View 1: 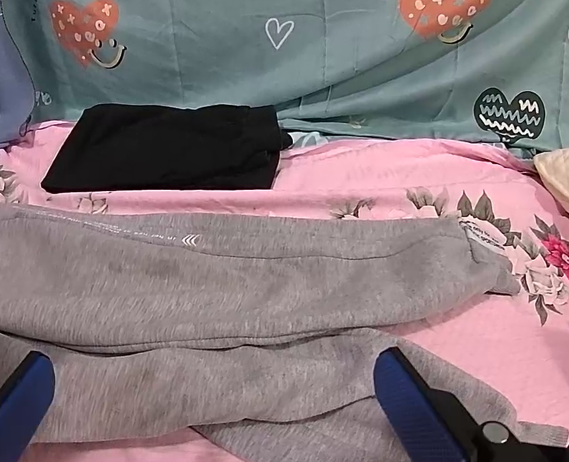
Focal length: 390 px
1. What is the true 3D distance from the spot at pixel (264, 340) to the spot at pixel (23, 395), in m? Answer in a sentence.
A string stretched from the spot at pixel (264, 340) to the spot at pixel (23, 395) would measure 0.167 m.
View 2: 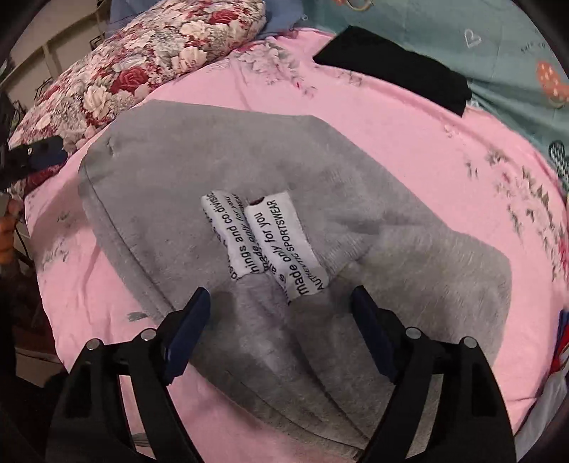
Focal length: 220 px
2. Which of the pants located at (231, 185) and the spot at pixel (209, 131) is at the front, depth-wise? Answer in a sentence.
Out of the pants located at (231, 185) and the spot at pixel (209, 131), closest to the camera is the pants located at (231, 185).
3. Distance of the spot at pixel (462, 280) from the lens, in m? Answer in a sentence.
The spot at pixel (462, 280) has a depth from the camera of 0.111 m.
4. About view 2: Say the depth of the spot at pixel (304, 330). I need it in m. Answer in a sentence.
The spot at pixel (304, 330) sits 0.109 m from the camera.
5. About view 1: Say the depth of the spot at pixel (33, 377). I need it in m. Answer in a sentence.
Along the camera's viewing axis, the spot at pixel (33, 377) is 0.083 m out.
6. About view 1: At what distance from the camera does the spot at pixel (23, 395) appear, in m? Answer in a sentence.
The camera's distance to the spot at pixel (23, 395) comes out to 0.076 m.
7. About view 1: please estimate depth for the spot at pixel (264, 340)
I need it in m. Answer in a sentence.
The picture puts the spot at pixel (264, 340) at a depth of 0.233 m.
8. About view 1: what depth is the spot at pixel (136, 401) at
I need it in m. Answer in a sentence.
Relative to the camera, the spot at pixel (136, 401) sits at a depth of 0.171 m.
